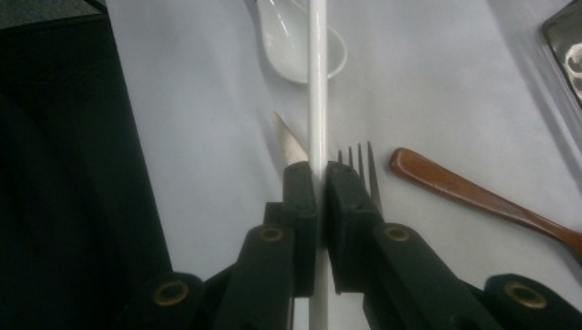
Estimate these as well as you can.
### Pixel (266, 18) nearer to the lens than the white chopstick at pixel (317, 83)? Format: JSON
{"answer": false}

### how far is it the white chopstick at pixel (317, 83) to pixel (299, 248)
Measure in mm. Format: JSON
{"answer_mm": 51}

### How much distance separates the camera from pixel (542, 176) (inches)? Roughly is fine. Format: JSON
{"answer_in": 7}

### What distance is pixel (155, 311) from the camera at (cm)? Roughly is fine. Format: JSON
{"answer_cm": 5}

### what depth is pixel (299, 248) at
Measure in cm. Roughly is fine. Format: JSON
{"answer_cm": 7}

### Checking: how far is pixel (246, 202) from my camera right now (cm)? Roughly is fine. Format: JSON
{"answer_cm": 17}

